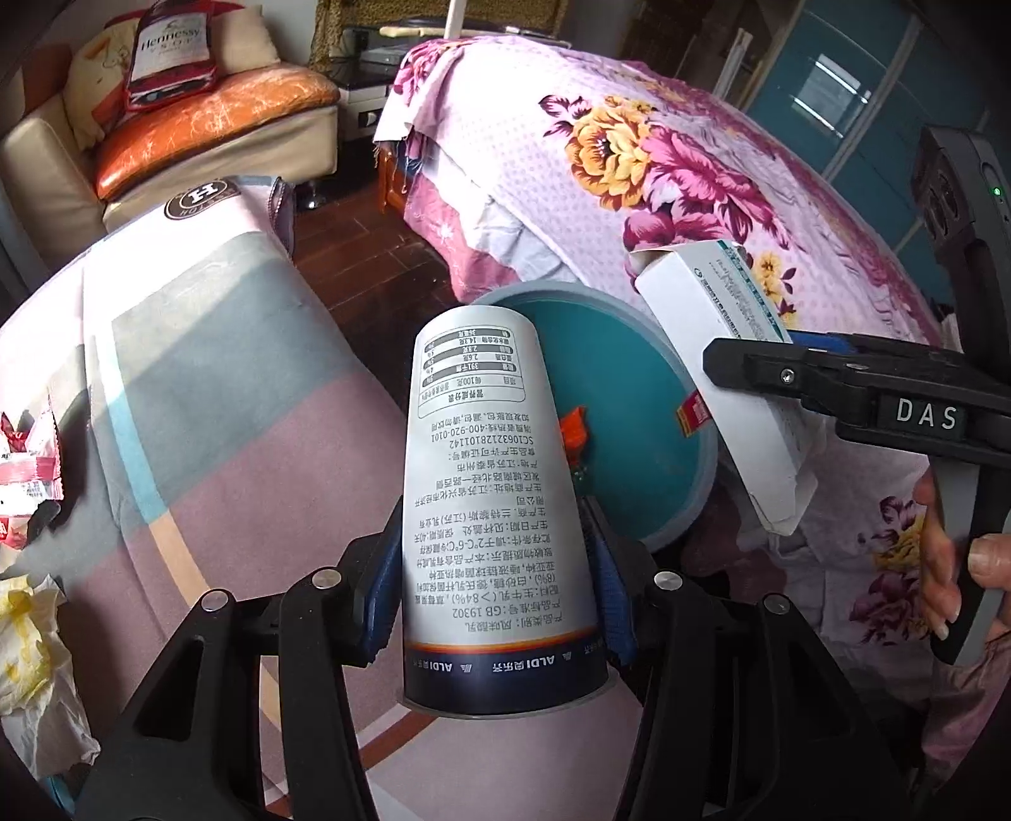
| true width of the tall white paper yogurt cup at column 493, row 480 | 4.3cm |
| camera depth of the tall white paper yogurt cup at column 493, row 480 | 8.8cm |
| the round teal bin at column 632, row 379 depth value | 37.3cm |
